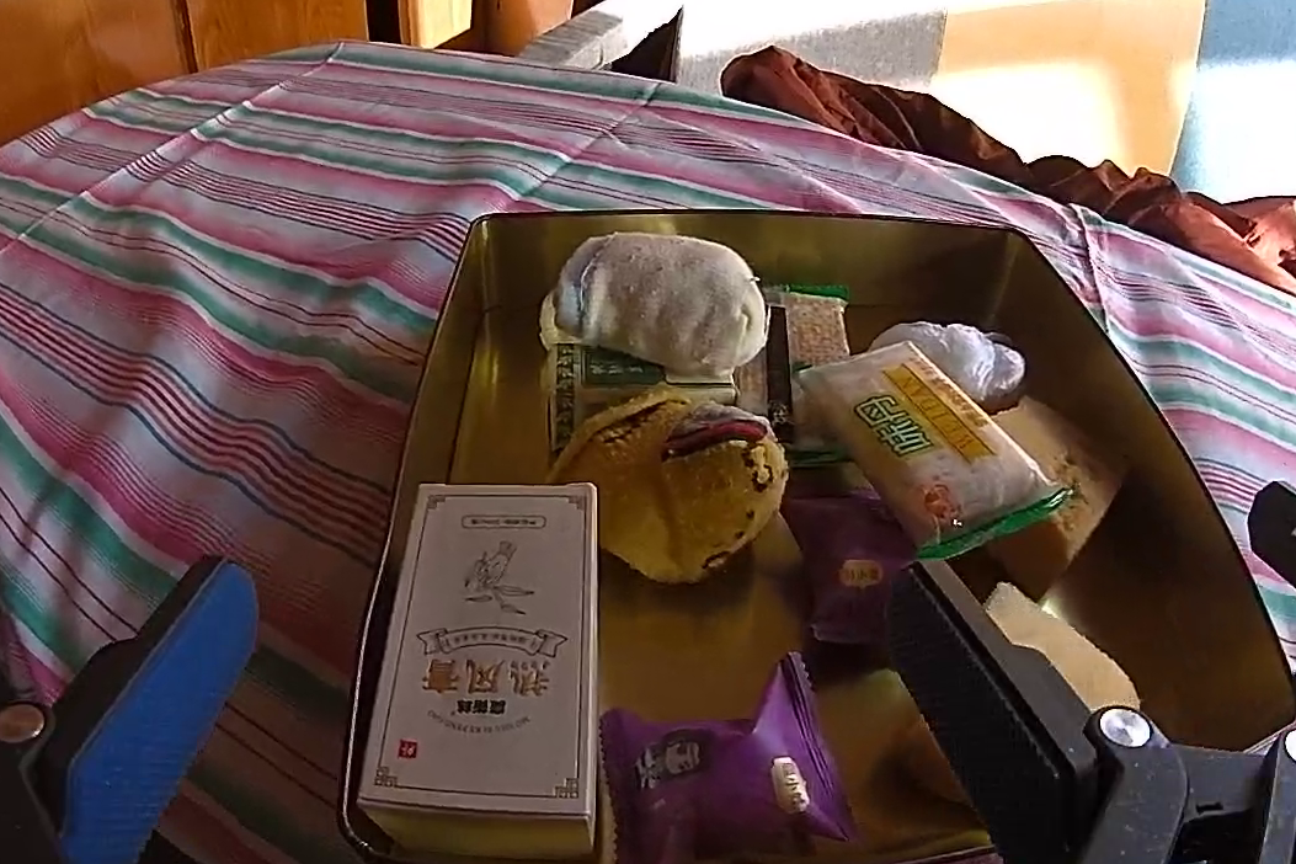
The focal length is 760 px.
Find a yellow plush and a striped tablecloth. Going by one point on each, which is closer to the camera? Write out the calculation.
Yellow plush: at (680, 483), depth ≈ 22.0 cm
Striped tablecloth: at (181, 267), depth ≈ 38.7 cm
Depths: 22.0 < 38.7
Closer to the camera: yellow plush
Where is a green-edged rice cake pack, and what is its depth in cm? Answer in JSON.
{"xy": [926, 446], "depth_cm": 22.2}
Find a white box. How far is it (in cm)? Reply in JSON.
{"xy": [483, 661], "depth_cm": 16.7}
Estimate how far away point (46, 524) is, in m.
0.248
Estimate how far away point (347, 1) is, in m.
1.078
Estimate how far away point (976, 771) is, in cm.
7.2
